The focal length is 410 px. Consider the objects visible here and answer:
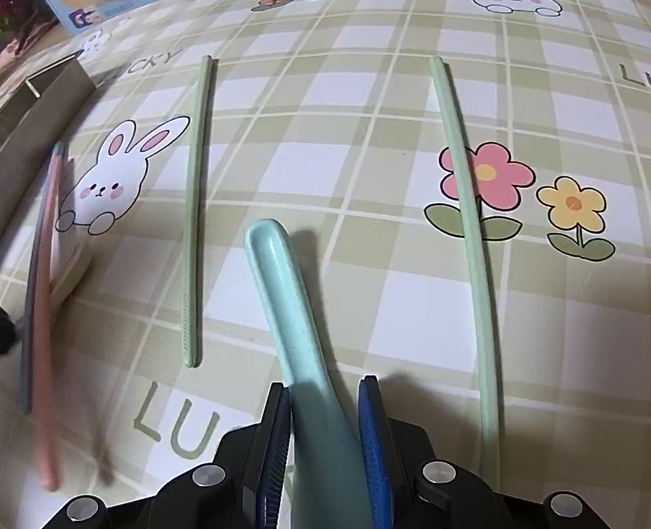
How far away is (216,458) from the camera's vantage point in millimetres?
81

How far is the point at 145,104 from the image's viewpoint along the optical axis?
26.1 cm

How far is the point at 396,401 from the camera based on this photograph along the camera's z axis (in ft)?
0.404

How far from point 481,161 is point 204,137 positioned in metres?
0.145

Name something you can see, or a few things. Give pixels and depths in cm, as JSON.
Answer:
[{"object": "mint spoon", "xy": [289, 310], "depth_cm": 14.2}, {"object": "green chopstick", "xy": [194, 215], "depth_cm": 18.3}]

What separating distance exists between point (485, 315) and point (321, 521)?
83 millimetres

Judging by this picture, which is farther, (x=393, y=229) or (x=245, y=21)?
(x=245, y=21)

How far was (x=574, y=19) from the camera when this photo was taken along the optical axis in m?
0.220

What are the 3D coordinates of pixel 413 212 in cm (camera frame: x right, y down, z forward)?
(3.4, -2.0, 15.9)

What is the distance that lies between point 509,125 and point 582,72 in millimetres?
79

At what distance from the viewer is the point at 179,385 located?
0.466ft

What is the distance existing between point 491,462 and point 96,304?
0.578 feet

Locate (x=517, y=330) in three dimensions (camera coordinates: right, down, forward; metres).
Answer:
(0.064, 0.021, 0.126)

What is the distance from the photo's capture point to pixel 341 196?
17.1 cm

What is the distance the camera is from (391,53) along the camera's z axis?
22.3 cm

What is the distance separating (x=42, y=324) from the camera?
0.164m

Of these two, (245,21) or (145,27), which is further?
(145,27)

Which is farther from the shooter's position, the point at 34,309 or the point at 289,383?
the point at 34,309
